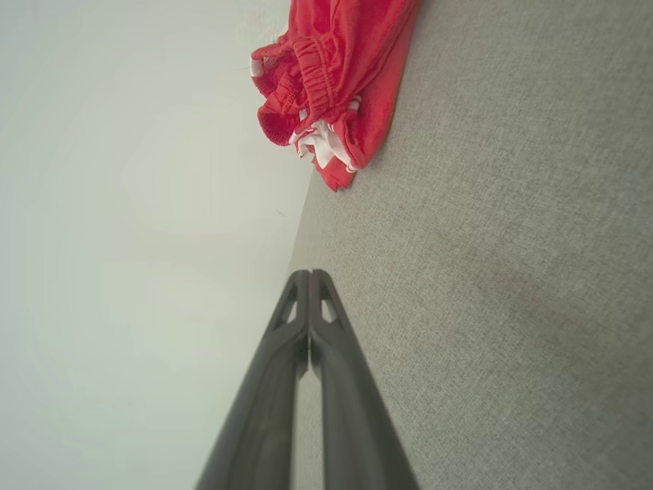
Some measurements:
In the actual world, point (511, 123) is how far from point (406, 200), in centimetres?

7 centimetres

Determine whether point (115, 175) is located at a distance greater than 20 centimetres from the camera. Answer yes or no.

yes

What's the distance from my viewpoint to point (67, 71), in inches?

17 inches

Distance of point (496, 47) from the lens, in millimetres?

146 millimetres

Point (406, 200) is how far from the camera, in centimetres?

20 centimetres

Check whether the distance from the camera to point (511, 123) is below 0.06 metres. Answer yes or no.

no

